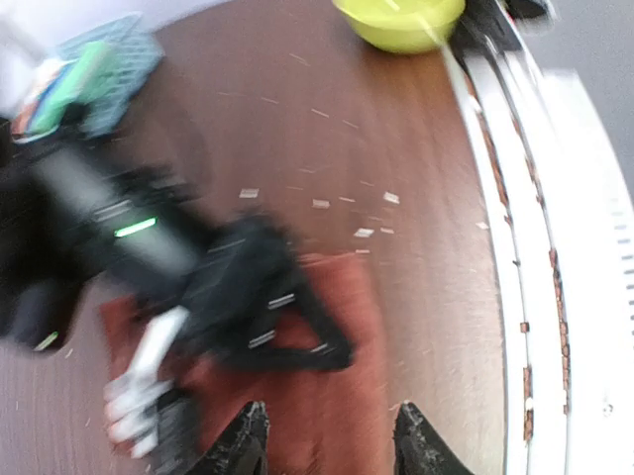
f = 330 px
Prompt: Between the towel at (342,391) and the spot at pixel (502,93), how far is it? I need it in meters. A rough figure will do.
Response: 0.27 m

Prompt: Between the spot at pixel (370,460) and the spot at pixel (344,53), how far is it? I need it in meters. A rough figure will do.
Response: 0.35 m

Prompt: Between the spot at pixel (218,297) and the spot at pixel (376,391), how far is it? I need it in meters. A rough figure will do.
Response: 0.13 m

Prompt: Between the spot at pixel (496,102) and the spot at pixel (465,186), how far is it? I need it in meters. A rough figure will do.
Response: 0.09 m

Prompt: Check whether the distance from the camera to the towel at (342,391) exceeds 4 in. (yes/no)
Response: yes

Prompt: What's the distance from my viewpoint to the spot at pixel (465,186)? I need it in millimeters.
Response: 227 mm

